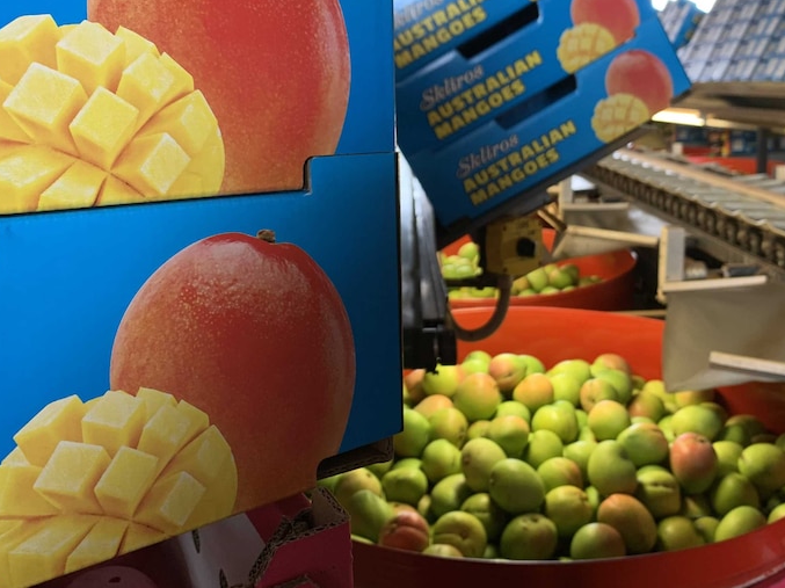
Quick check: how far is the blue cardboard box at 549,131 from the pile of green mango at 571,466?
Roughly 0.64 m

Depth comparison between the blue cardboard box at 549,131 and the black cable at 492,320: which is farther?
The black cable

I'm curious how long the blue cardboard box at 549,131 is.
Roughly 0.42 m

